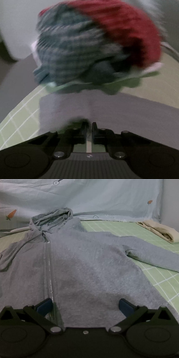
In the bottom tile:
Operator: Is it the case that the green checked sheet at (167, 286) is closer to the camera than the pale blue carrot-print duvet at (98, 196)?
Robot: Yes.
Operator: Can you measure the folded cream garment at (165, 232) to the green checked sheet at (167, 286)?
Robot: 360 mm.
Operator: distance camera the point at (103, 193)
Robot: 428 mm.
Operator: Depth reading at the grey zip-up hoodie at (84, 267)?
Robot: 204 mm.
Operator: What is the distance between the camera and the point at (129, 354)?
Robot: 33 mm.
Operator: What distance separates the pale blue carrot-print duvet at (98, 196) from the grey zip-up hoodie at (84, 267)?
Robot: 443 mm.
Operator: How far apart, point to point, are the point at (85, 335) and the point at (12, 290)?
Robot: 185 mm.
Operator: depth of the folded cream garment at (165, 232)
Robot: 382 mm.
